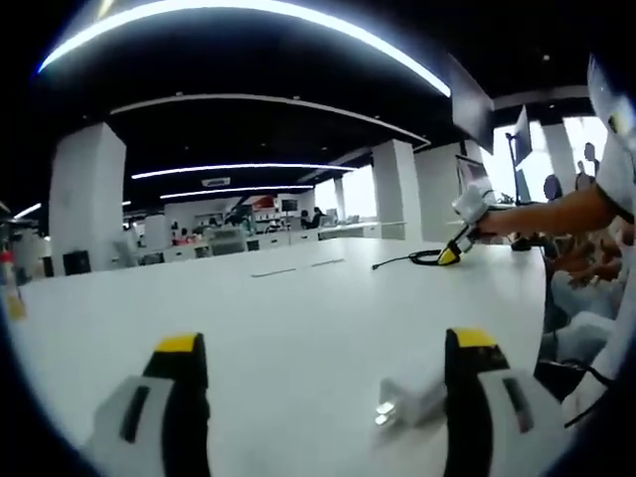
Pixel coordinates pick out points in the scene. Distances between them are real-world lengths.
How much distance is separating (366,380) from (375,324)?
103 millimetres

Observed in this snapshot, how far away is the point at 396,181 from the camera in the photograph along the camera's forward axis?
428.8 centimetres

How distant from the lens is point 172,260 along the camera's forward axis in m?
1.911

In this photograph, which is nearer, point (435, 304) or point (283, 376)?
point (283, 376)

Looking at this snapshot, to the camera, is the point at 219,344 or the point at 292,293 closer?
the point at 219,344

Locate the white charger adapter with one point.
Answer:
(407, 402)

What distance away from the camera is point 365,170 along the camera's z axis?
5.672 m

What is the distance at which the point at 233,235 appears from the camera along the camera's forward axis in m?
2.072

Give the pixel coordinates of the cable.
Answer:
(426,262)

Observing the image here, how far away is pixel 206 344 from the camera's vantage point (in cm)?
20.3

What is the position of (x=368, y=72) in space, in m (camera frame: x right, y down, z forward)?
(0.621, -2.233, 2.128)

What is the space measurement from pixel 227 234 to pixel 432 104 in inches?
152.97

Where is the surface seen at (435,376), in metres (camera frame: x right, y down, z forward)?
(0.083, 0.102, 0.111)

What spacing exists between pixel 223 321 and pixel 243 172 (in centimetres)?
592.3

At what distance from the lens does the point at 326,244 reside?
112.3 cm

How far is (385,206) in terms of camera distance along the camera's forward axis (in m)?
4.670

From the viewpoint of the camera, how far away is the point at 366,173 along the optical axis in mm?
5649

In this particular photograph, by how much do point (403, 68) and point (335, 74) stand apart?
37.81 inches

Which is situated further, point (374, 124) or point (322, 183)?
point (322, 183)
